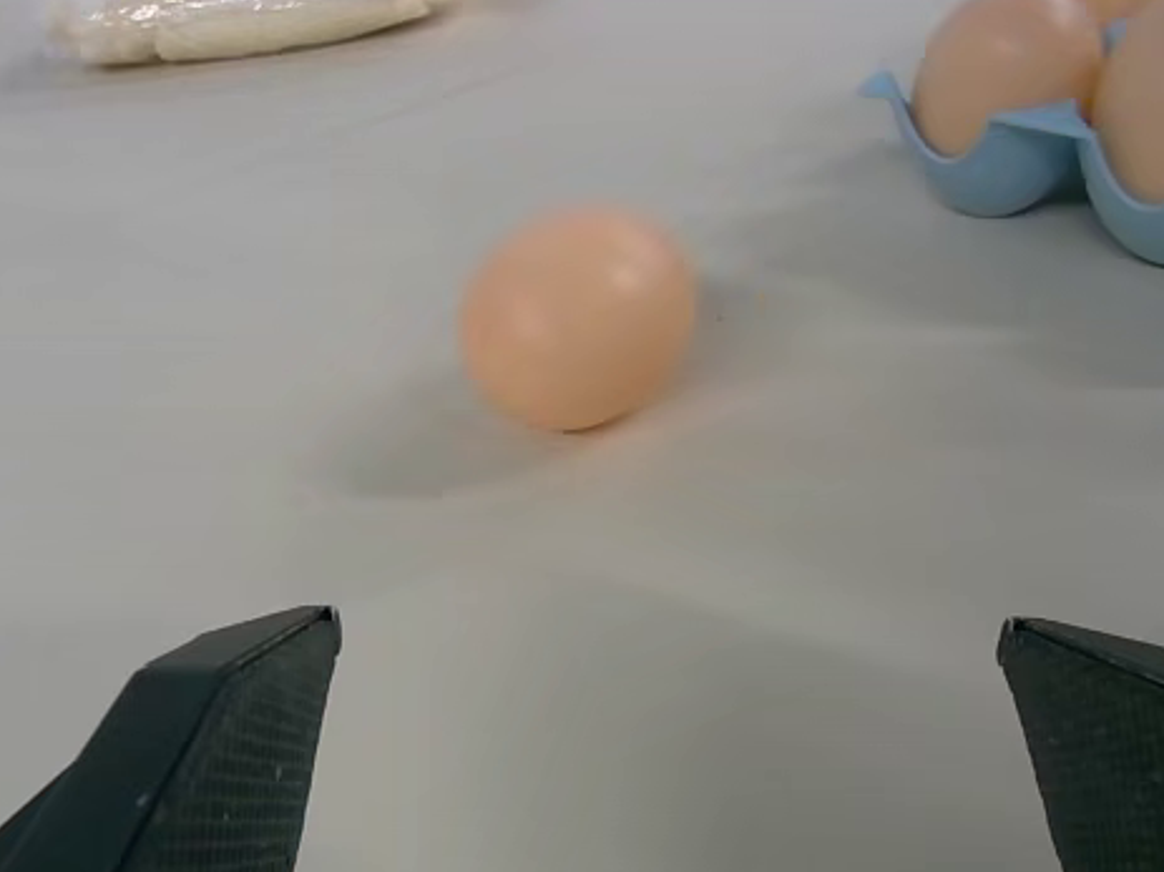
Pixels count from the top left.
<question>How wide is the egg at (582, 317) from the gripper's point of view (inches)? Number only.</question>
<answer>1.8</answer>
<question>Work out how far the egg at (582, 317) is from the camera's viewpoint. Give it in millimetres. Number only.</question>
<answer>182</answer>
